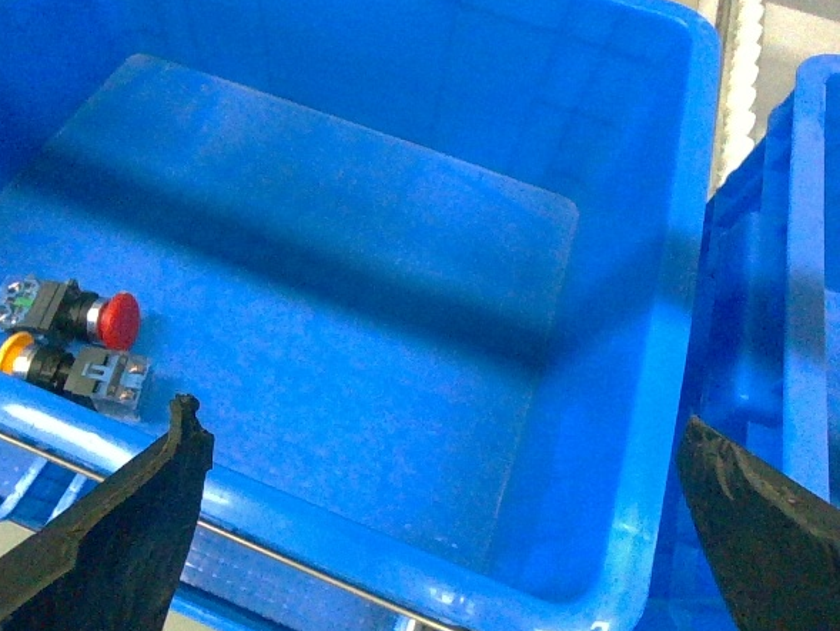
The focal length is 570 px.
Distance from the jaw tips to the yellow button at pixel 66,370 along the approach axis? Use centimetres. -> About 17.5 cm.
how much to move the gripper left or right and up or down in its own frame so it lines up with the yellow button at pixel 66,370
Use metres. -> You'd move 0.192 m left and 0.115 m down.
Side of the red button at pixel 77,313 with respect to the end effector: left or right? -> Hmm, left.
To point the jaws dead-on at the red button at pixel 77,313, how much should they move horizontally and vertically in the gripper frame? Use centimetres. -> It's 19.8 cm left and 9.8 cm down in the gripper's frame.
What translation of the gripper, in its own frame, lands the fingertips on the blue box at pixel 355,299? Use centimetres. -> In gripper coordinates, the offset from the fingertips to the blue box at pixel 355,299 is 3.9 cm left, 12.0 cm down and 26.7 cm forward.
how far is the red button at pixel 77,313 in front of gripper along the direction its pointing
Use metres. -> That'd be 0.209 m.
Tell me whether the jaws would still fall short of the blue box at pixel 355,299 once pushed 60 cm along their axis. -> No.
